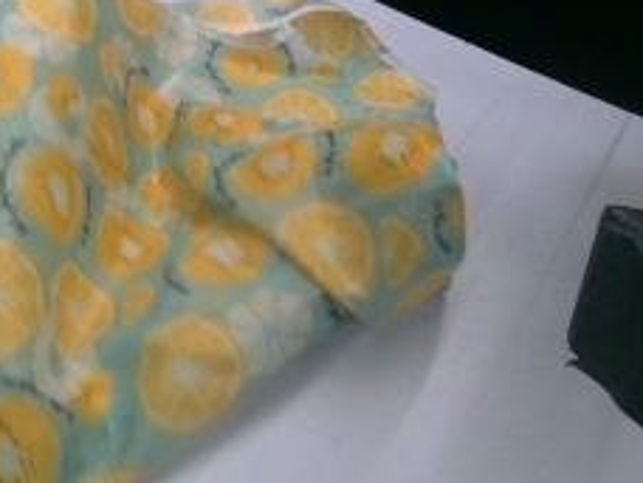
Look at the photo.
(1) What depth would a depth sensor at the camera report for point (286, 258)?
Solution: 291 millimeters.
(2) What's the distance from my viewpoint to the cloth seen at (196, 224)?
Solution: 315 millimeters.
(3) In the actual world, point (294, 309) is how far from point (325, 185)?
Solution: 62 millimeters.
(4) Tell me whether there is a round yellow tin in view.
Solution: No, there isn't.
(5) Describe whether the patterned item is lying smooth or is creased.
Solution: Creased and folded over
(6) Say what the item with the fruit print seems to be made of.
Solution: Thin fabric or soft plastic
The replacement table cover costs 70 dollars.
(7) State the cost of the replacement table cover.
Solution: The replacement table cover costs 70 dollars.
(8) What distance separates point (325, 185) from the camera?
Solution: 299 millimeters.
